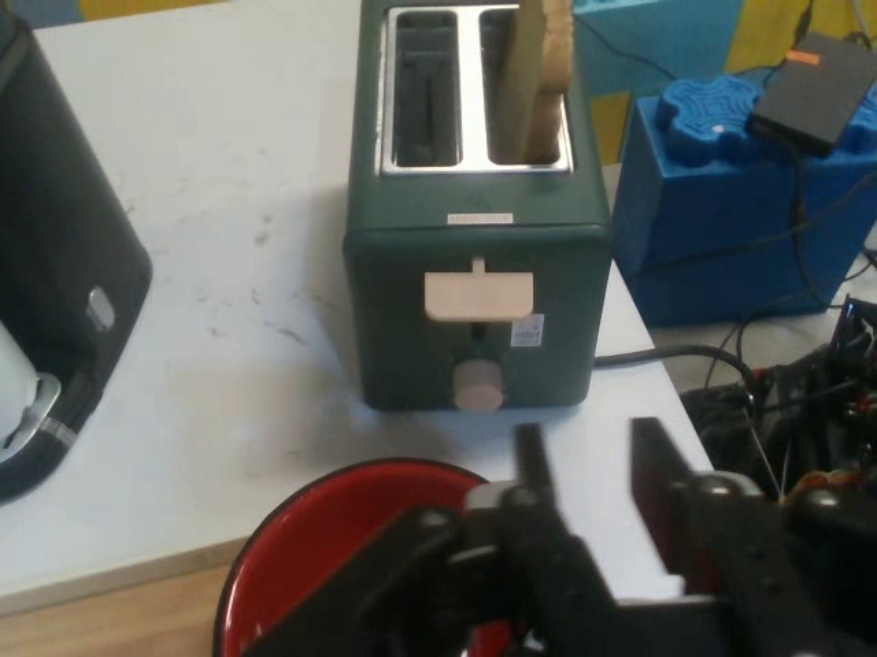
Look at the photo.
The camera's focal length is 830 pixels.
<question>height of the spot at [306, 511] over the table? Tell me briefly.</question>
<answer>Relative to the table, the height of the spot at [306, 511] is 3.9 cm.</answer>
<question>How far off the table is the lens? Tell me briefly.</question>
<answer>The lens's height over the table is 42.9 cm.</answer>
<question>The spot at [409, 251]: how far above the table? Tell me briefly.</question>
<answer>Relative to the table, the height of the spot at [409, 251] is 14.8 cm.</answer>
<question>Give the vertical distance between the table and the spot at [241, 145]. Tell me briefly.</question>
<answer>Measured up from the table, the spot at [241, 145] is at 0.0 cm.</answer>
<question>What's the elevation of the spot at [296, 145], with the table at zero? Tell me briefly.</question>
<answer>Relative to the table, the height of the spot at [296, 145] is 0.0 cm.</answer>
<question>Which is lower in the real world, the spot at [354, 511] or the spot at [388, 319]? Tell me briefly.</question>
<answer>The one that's lower is the spot at [354, 511].</answer>
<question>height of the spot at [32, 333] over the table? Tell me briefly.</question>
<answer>The spot at [32, 333] is 5.6 cm above the table.</answer>
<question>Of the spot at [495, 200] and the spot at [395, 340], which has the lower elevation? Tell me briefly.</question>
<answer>Of the spot at [495, 200] and the spot at [395, 340], the spot at [395, 340] is lower.</answer>
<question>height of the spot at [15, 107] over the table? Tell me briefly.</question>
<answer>The spot at [15, 107] is 16.9 cm above the table.</answer>
